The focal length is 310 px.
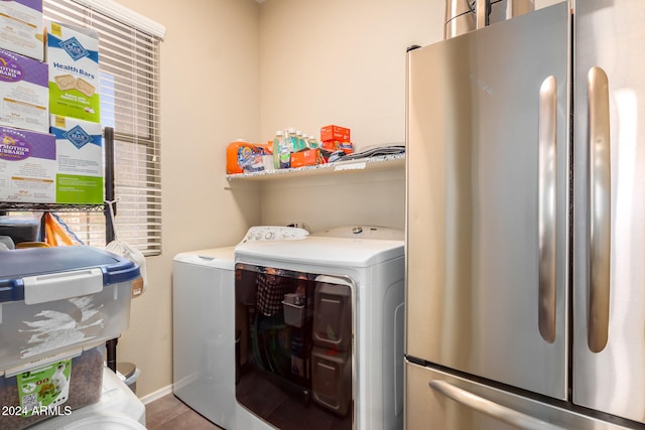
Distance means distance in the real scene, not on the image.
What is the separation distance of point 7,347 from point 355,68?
213 centimetres

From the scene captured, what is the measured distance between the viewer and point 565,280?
877mm

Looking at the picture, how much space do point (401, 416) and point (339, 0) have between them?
2.56 meters

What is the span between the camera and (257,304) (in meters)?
1.50

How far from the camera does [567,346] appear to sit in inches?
34.5

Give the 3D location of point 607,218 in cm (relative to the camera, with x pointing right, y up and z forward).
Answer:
(75, -1, 82)

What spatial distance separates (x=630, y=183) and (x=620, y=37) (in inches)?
14.9

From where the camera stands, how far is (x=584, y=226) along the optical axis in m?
0.85

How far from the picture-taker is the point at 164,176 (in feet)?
6.55

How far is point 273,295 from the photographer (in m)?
1.44

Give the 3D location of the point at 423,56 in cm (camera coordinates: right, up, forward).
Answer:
(36, 56, 111)

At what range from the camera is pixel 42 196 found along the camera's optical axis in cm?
91

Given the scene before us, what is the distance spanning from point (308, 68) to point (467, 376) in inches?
86.1

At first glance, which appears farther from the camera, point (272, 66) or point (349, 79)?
point (272, 66)

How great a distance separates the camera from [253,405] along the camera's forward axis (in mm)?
1539

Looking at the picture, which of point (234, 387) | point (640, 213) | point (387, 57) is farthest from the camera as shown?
point (387, 57)

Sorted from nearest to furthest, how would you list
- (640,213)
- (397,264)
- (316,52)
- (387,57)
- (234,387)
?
(640,213), (397,264), (234,387), (387,57), (316,52)

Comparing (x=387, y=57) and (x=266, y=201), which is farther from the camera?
(x=266, y=201)

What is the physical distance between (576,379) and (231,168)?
84.4 inches

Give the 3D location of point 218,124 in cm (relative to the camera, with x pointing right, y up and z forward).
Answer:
(-77, 67, 230)

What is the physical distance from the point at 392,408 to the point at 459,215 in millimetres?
902

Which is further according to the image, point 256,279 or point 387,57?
point 387,57

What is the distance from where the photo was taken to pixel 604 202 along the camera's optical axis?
0.82m
